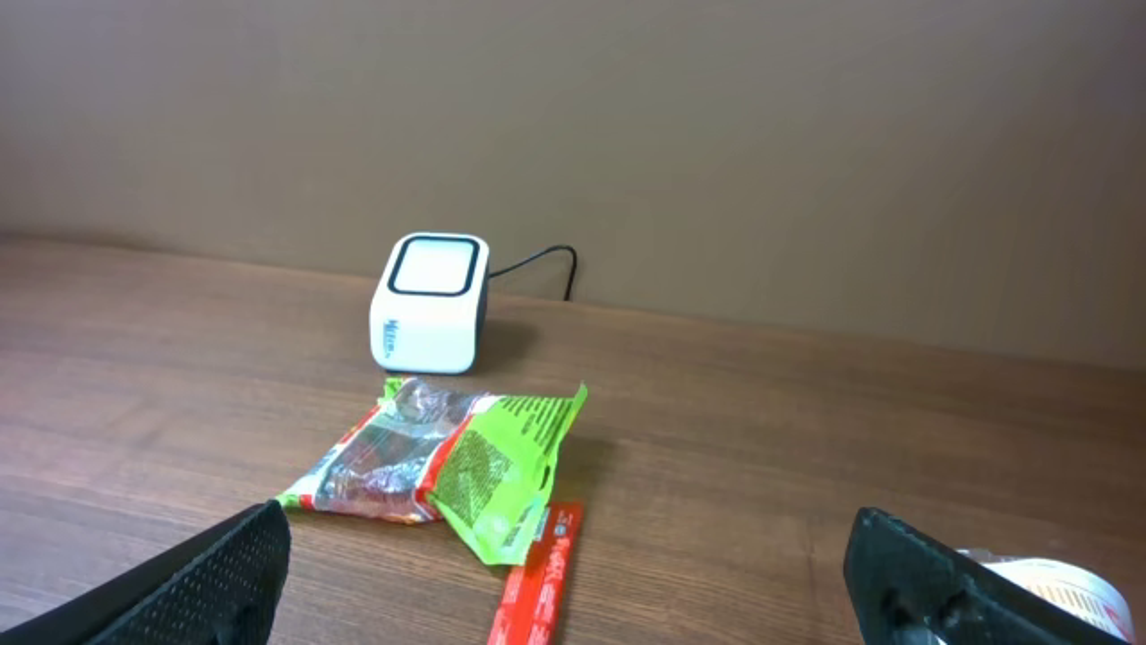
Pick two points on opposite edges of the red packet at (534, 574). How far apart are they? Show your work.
True span ≈ 2.7 cm
Endpoints: (514, 568), (562, 583)
Span in the image = √((562 - 514)² + (583 - 568)²) = 50 px
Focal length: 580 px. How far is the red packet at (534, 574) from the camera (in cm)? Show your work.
Distance from the camera = focal length · true span / span in the image = 580 · 2.7 / 50 = 31.3 cm
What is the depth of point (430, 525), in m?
0.34
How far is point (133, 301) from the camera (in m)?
0.60
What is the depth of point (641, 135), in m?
0.55
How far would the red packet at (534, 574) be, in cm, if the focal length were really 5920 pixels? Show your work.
Distance from the camera = focal length · true span / span in the image = 5920 · 2.7 / 50 = 319.7 cm
